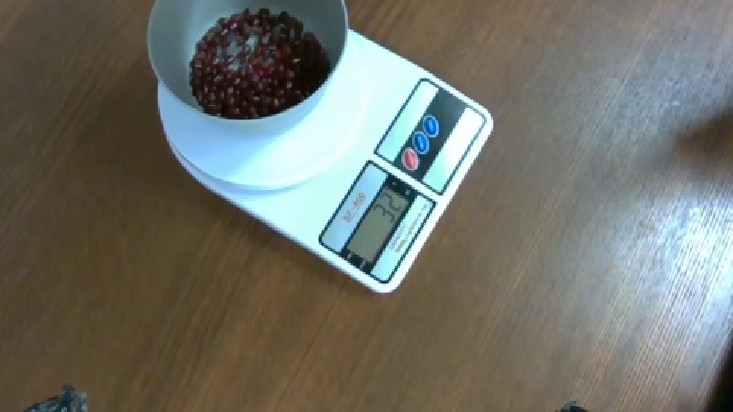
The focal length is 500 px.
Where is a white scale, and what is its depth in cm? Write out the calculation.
Location: (345, 180)
Opposite edges: (258, 219), (368, 41)
Span in pixels = √((368 − 258)² + (219 − 41)²) = 209 px
Actual span ≈ 15.3 cm
Depth = focal length × actual span / span in pixels = 500 × 15.3 / 209 = 36.6 cm
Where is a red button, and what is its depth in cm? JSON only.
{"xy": [409, 157], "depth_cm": 34.3}
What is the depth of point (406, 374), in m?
0.334
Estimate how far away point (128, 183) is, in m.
0.368
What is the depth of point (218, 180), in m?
0.329
